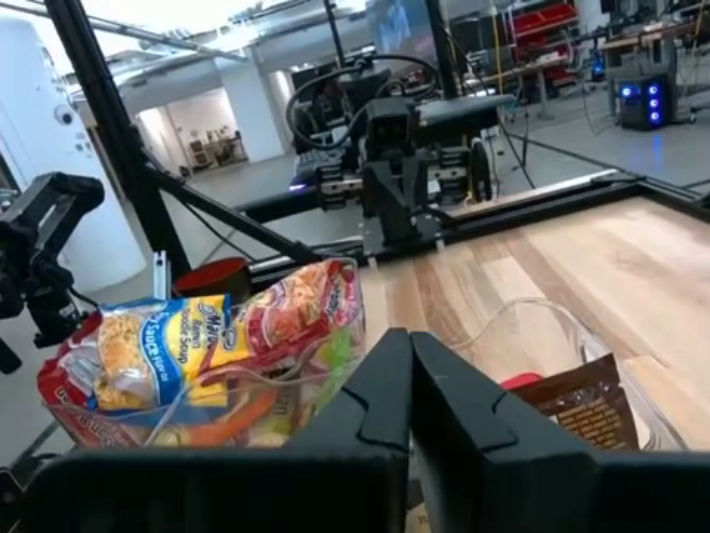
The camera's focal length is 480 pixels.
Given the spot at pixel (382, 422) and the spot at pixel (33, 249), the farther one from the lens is the spot at pixel (33, 249).
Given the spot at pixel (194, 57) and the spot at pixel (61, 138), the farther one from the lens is the spot at pixel (194, 57).
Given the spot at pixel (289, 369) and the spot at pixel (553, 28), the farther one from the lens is the spot at pixel (553, 28).
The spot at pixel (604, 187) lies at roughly 29.7 inches from the camera.
